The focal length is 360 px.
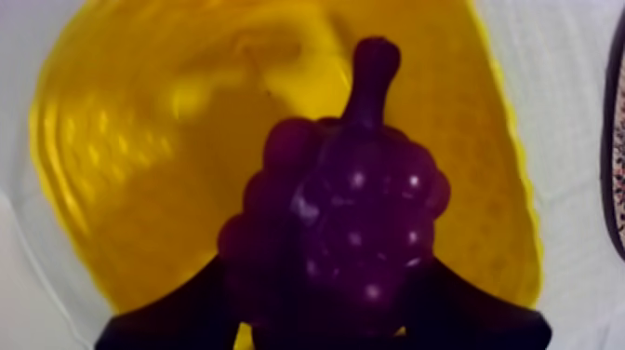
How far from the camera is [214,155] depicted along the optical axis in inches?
9.39

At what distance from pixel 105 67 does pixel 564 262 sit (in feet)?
1.18

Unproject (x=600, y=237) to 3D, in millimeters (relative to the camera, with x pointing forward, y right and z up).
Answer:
(241, 257, -54)

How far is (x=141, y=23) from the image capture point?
149 mm

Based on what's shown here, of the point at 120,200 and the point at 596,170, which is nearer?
the point at 120,200

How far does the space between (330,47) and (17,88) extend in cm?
28.1

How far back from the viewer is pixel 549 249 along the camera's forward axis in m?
0.25

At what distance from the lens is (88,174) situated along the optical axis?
0.522ft

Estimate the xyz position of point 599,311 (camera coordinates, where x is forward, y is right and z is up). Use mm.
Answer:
(263, 296, -138)

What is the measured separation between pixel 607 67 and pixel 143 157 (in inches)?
13.50

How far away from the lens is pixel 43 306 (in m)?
0.30

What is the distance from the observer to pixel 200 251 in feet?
0.74

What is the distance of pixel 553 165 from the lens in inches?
8.98

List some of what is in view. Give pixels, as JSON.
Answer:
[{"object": "grapes", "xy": [346, 233]}]

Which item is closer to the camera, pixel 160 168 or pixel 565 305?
pixel 160 168

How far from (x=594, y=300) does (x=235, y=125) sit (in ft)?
1.21

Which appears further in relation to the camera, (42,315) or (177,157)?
(42,315)

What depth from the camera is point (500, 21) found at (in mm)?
203
